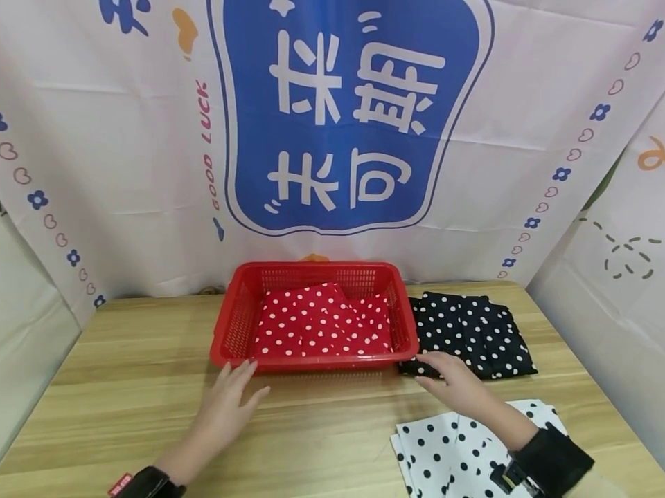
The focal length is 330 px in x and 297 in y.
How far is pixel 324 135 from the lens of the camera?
53.5 centimetres

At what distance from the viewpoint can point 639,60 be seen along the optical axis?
1.666 feet

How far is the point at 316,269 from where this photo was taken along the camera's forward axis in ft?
2.47

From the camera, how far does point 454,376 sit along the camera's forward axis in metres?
0.43

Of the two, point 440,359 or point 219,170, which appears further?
point 219,170

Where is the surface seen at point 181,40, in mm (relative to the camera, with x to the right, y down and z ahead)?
(-193, -300, 454)

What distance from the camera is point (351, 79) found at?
0.52 m

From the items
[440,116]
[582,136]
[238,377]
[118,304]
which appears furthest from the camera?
[118,304]

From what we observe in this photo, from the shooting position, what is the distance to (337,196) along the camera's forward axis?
2.104 feet

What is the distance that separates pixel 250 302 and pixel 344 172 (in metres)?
0.36

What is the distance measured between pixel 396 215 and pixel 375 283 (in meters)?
0.18

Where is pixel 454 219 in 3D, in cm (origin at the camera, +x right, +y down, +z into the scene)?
(26.9, -7.4, 71.1)

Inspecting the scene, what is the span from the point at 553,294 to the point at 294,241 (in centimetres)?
65.5

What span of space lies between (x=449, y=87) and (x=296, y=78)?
0.785 feet

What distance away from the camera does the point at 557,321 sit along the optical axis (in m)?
0.78

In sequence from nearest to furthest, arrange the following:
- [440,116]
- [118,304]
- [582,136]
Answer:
[440,116], [582,136], [118,304]

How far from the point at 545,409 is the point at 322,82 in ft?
2.28

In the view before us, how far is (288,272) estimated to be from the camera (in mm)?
751

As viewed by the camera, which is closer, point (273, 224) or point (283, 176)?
point (283, 176)

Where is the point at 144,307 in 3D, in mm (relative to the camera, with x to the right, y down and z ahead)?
(-403, 141, 765)

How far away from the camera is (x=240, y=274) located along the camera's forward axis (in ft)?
2.31

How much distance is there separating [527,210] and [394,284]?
1.189 ft

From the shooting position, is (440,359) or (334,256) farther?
(334,256)
